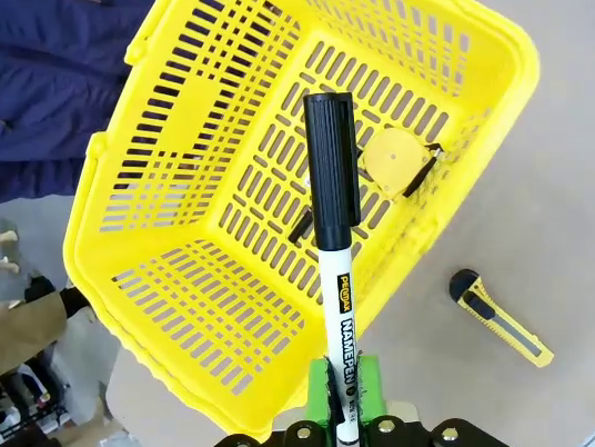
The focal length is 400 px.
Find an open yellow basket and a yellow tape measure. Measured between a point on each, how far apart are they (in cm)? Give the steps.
Open yellow basket: at (187, 125), depth ≈ 34.7 cm
Yellow tape measure: at (393, 160), depth ≈ 37.0 cm
Offset in the image plane ≈ 19.6 cm
Depth offset = 37.0 − 34.7 = 2.3 cm
Total distance = √(offset in the image plane² + depth offset²) = √(19.6² + 2.3²) = 19.7 cm
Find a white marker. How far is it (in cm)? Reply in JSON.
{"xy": [341, 326], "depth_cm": 13.0}
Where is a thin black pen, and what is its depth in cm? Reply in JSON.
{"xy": [299, 225], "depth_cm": 43.1}
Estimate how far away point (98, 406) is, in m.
2.043
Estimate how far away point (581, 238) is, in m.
0.347
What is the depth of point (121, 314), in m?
0.328
